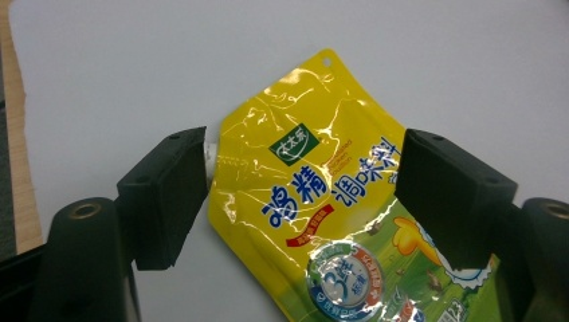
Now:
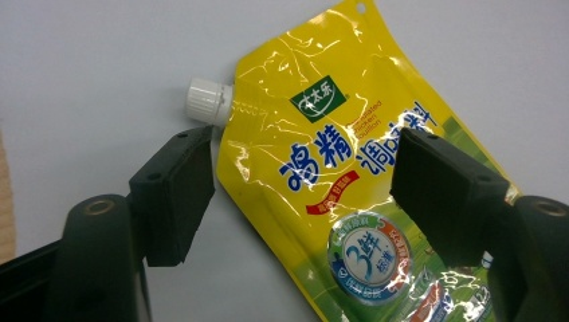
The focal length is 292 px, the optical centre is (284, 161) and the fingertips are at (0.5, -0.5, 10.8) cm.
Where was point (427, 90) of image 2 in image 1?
[393, 125]
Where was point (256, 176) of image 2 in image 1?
[242, 218]
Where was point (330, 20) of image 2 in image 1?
[299, 76]
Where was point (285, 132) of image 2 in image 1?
[264, 177]
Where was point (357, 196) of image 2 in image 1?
[332, 227]
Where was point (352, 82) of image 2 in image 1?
[324, 126]
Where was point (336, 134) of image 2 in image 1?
[311, 174]
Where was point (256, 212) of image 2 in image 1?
[244, 249]
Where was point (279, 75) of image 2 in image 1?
[258, 128]
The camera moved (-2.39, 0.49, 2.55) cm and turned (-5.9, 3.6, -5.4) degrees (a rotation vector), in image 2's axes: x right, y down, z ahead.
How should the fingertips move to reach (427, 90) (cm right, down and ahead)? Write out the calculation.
Same point in image 1: (393, 125)
Lens distortion: small
With the camera's turn undone = (393, 125) rotated by (5.9, -3.6, 5.4) degrees = (378, 105)
Shift in x = 378 - 427 = -49 px
Pixels from centre = 378 - 284 = 94 px
Depth = (focal length · move right - pixels from centre · move ahead) / shift = (292 · (-2.39) - 94 · 2.55) / (-49) = (-697.88 - 239.7) / (-49) = -937.58 / (-49) = 19.1 cm
Right of the camera = (x - centre x) · depth / focal length = (427 - 284) · 19.1 / 292 = 9.4 cm
Down from the camera = (y - centre y) · depth / focal length = (90 - 161) · 19.1 / 292 = -4.6 cm
From the fingertips = (right, down, depth) - fingertips = (9.4, -4.6, 19.1) - (0.5, -0.5, 10.8) = (8.9, -4.1, 8.3) cm
If I closed now, would that point be between the fingertips? no
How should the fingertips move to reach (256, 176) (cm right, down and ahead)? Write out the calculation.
Same point in image 1: (242, 218)
Lens distortion: small
With the camera's turn undone = (242, 218) rotated by (5.9, -3.6, 5.4) degrees = (220, 183)
Shift in x = 220 - 256 = -36 px
Pixels from centre = 220 - 284 = -64 px
Depth = (focal length · move right - pixels from centre · move ahead) / shift = (292 · (-2.39) - (-64) · 2.55) / (-36) = (-697.88 - (-163.2)) / (-36) = -534.68 / (-36) = 14.9 cm
Right of the camera = (x - centre x) · depth / focal length = (256 - 284) · 14.9 / 292 = -1.4 cm
Down from the camera = (y - centre y) · depth / focal length = (176 - 161) · 14.9 / 292 = 0.8 cm
From the fingertips = (right, down, depth) - fingertips = (-1.4, 0.8, 14.9) - (0.5, -0.5, 10.8) = (-1.9, 1.3, 4.1) cm
If I closed now, would that point be between the fingertips? no
